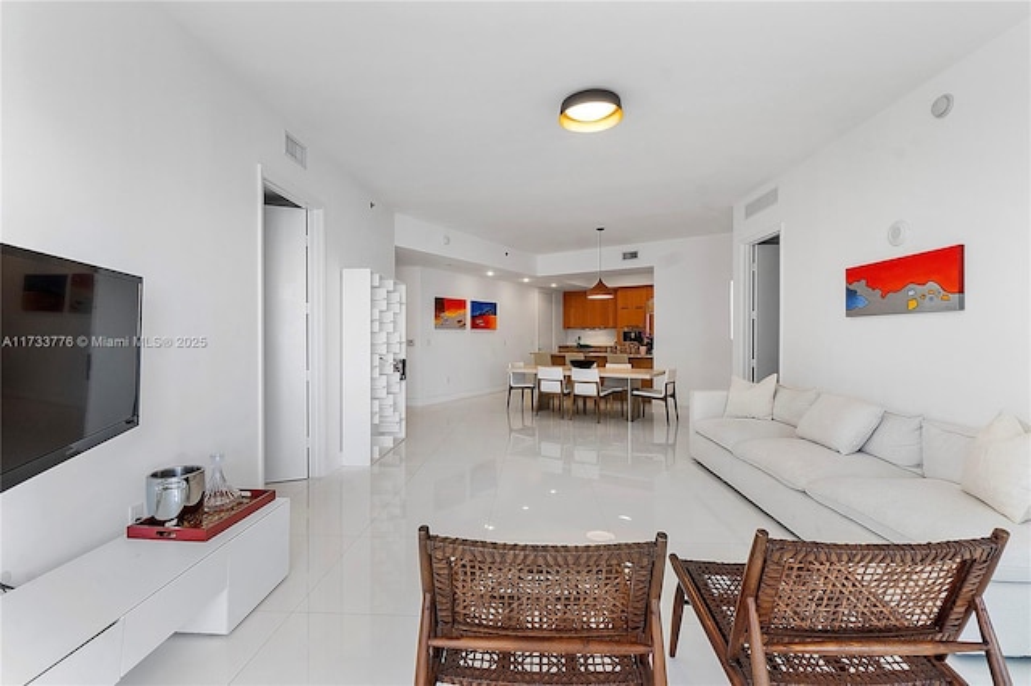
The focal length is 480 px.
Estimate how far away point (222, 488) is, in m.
2.168
